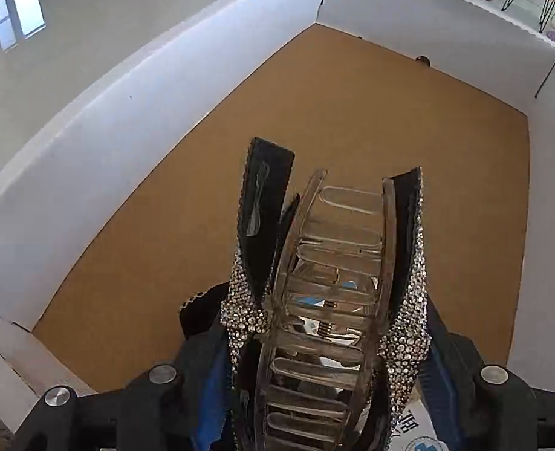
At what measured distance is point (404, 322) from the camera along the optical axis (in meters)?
0.093

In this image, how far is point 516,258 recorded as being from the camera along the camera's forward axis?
25.8 cm

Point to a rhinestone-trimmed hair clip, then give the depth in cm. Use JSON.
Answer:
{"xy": [328, 303], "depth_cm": 10.4}

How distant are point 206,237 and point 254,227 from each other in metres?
0.149

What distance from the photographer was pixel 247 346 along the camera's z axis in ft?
0.329

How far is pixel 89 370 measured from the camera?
197 millimetres

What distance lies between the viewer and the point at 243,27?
29.2 cm

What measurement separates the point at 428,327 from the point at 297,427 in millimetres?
51

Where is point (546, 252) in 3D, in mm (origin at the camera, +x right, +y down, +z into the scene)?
(195, 22, 222)

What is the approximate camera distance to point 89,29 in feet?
4.468

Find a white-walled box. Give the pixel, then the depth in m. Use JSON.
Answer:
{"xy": [141, 104], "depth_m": 0.228}

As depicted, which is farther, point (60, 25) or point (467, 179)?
point (60, 25)

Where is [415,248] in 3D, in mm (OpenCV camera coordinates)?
(37, 7, 97)

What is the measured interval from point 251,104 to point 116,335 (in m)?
0.225

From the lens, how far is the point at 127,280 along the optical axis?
23.1 cm

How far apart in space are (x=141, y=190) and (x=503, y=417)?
26.5cm

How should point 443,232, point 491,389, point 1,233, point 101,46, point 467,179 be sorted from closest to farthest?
point 491,389 → point 1,233 → point 443,232 → point 467,179 → point 101,46

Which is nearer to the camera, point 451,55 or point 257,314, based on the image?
point 257,314

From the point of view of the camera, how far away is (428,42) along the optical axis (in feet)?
1.262
